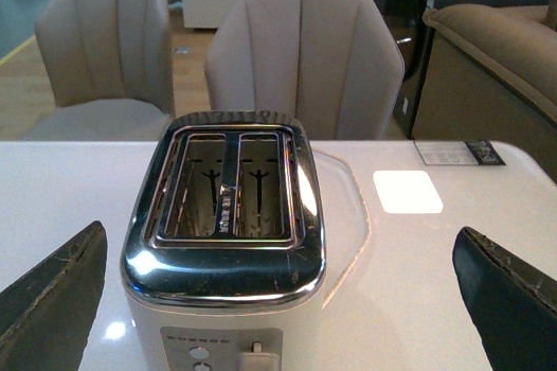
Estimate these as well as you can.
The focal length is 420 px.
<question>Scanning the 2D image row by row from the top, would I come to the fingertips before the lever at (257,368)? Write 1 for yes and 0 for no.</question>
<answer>1</answer>
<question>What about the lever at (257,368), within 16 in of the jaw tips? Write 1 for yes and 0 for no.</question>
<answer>1</answer>
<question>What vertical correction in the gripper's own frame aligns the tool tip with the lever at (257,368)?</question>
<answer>8.5 in down</answer>
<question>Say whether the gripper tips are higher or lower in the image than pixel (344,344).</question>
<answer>higher</answer>
